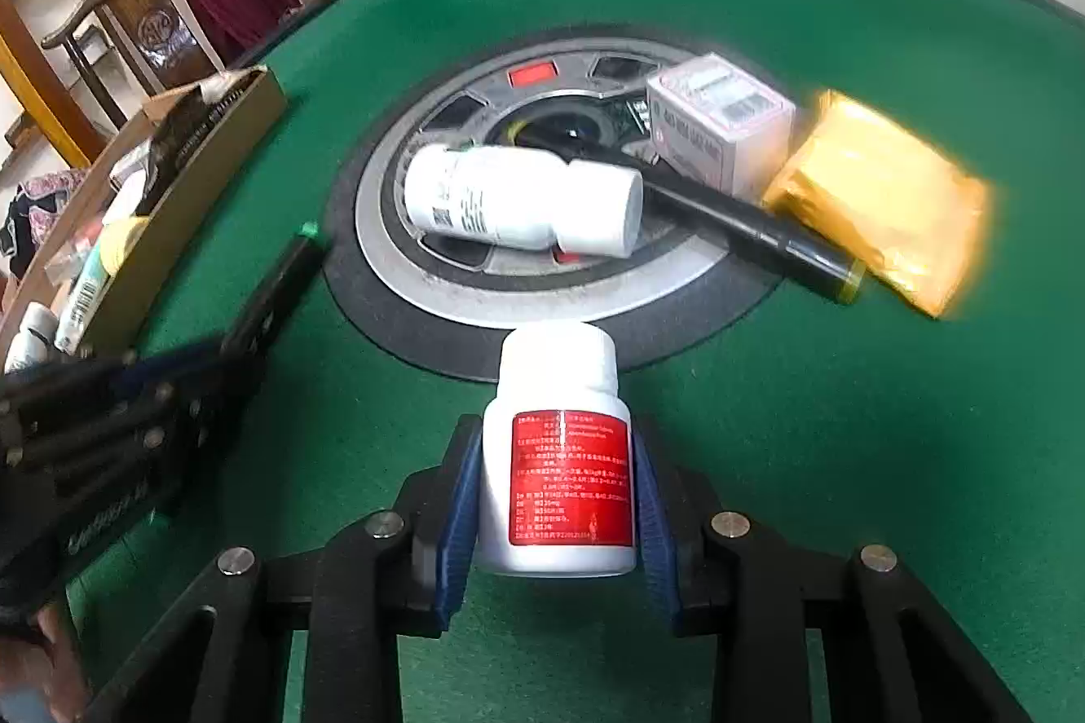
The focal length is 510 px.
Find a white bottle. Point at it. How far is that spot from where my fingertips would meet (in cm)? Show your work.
Where the fingertips would meet: pixel (557, 447), depth ≈ 12.9 cm
White bottle: pixel (521, 200), depth ≈ 15.9 cm
Ahead = object depth − fingertip depth = 15.9 − 12.9 = 3.0 cm
Right of the fingertips ≈ -1.1 cm
Down from the fingertips ≈ -7.1 cm
Total distance = √(ahead² + right² + down²) = √(3.0² + (-1.1)² + (-7.1)²) = 7.8 cm
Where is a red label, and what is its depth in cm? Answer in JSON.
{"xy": [567, 463], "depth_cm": 9.6}
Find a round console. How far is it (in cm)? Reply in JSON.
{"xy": [448, 291], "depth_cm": 18.2}
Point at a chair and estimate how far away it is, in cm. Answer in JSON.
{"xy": [160, 28], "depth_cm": 68.8}
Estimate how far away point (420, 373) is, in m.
0.17
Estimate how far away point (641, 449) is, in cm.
10.1
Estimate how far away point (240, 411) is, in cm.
17.3
